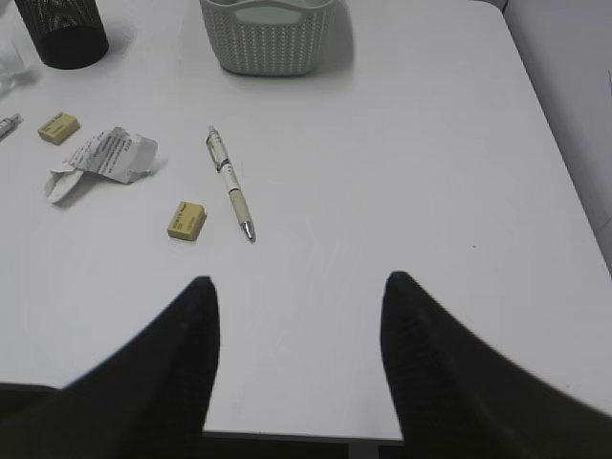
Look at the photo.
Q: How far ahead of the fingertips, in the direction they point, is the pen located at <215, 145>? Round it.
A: 35 cm
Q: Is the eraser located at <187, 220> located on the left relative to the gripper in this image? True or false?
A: True
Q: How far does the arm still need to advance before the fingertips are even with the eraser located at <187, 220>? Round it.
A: 27 cm
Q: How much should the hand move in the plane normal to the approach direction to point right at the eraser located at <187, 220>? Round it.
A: Left 9 cm, down 10 cm
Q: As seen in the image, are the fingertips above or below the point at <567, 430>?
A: Above
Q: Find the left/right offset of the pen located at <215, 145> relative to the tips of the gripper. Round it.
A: Left 8 cm
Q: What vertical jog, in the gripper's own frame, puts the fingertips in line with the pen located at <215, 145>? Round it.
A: Down 6 cm
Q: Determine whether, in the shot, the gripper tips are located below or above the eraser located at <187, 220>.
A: Below
